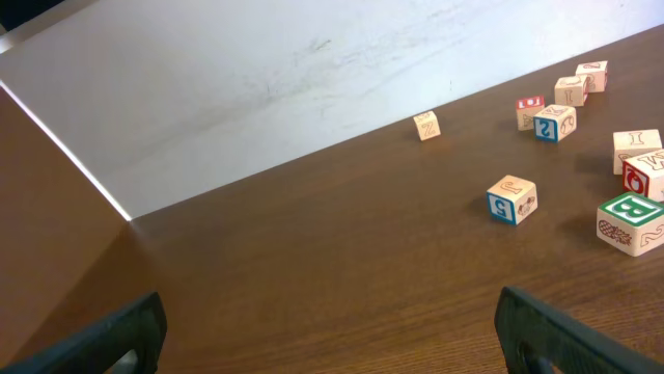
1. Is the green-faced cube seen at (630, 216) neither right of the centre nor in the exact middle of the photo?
no
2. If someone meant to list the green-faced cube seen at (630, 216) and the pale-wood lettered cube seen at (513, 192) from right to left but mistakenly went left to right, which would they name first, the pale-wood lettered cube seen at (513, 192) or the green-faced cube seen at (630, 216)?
the pale-wood lettered cube
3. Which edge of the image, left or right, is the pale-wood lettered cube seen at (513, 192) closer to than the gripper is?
right
